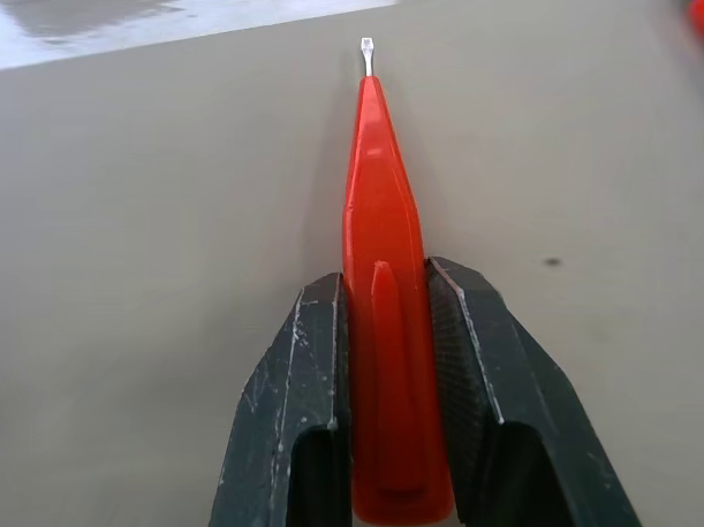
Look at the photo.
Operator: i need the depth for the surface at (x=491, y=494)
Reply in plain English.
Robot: Roughly 6.4 centimeters.
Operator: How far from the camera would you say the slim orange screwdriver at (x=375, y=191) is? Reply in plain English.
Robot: Approximately 9.8 centimeters.
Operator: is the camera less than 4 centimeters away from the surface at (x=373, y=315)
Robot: nope
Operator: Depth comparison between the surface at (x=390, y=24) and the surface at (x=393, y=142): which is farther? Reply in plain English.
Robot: The surface at (x=390, y=24), I'd say.
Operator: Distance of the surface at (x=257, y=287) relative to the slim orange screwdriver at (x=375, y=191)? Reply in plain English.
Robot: Close to 3.4 centimeters.
